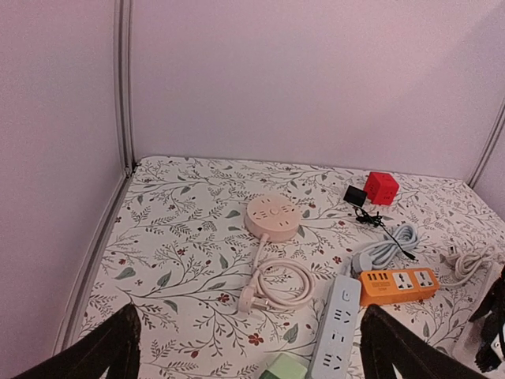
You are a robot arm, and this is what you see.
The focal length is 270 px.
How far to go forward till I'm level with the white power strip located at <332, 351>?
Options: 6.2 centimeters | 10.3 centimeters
10.3 centimeters
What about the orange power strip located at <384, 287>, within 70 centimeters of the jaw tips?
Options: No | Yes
Yes
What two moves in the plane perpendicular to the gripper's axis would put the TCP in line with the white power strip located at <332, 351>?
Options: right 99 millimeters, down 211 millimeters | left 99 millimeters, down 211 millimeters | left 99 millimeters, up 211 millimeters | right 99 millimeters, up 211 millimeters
right 99 millimeters, down 211 millimeters
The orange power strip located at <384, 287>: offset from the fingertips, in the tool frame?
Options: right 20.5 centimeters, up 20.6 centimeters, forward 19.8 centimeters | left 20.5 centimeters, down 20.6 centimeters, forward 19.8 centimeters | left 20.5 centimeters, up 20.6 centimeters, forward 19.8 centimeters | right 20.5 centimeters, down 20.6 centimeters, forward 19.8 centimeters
right 20.5 centimeters, down 20.6 centimeters, forward 19.8 centimeters
